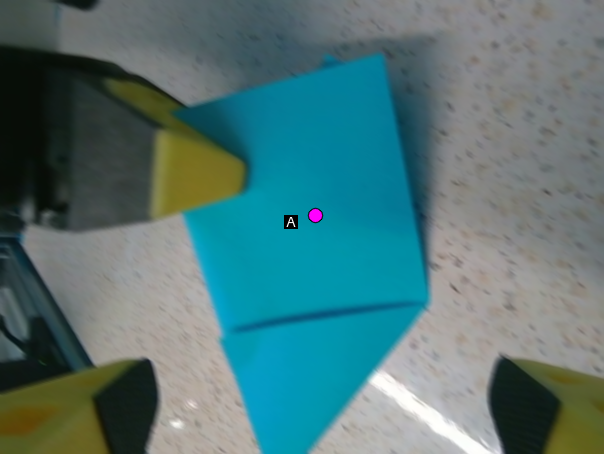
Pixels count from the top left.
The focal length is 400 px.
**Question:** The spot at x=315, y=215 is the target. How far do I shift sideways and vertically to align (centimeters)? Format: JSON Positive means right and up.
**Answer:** {"right_cm": -0.2, "up_cm": 0.4}

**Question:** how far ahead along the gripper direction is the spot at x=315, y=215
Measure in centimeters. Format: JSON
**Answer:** {"answer_cm": 8.3}

